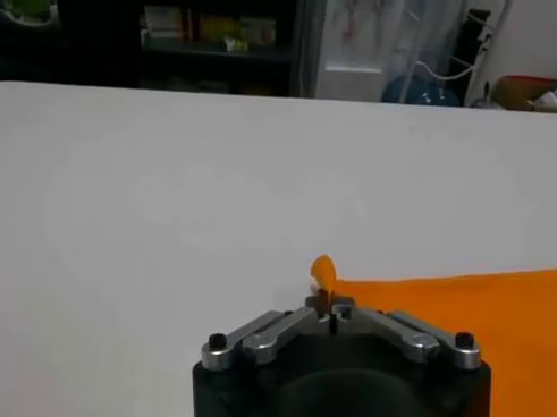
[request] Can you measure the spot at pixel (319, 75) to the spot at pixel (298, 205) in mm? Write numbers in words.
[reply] One thousand two hundred ninety-five millimetres.
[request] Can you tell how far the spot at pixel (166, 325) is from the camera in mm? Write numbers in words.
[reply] Two hundred fifteen millimetres.
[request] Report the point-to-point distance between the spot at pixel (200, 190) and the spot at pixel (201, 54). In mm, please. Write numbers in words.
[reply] One thousand three hundred seventeen millimetres.
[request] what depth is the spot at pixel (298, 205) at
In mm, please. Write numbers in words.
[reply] Three hundred one millimetres.
